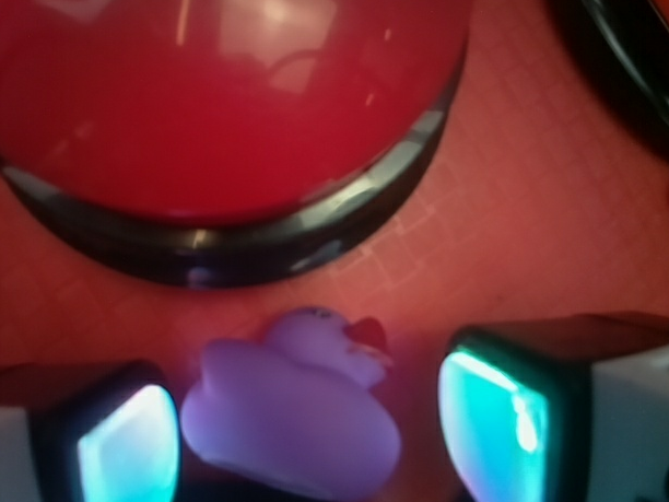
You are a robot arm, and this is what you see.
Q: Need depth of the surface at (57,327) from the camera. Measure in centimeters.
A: From the viewpoint of this photo, the surface at (57,327) is 6.1 centimeters away.
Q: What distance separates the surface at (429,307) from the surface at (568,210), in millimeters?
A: The vector from the surface at (429,307) to the surface at (568,210) has a length of 41 millimeters.
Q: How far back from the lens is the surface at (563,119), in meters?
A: The surface at (563,119) has a depth from the camera of 0.085 meters.
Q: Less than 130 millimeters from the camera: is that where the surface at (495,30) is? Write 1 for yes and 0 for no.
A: 1
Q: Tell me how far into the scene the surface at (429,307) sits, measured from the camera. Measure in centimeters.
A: The camera sees the surface at (429,307) at a depth of 7.5 centimeters.
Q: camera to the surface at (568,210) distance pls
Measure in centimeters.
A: The distance from the camera to the surface at (568,210) is 8.3 centimeters.
